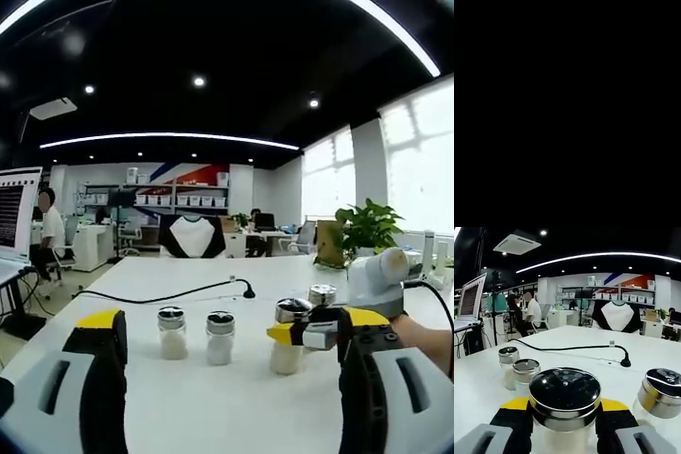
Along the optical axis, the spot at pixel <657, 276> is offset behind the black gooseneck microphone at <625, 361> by 3.01 meters.
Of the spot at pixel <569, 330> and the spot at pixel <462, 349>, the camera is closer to the spot at pixel <569, 330>.
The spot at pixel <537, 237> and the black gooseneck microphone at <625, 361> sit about 3.26 meters from each other.
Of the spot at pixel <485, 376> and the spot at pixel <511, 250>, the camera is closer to the spot at pixel <485, 376>.
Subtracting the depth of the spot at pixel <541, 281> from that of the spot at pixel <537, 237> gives -3.41 meters.
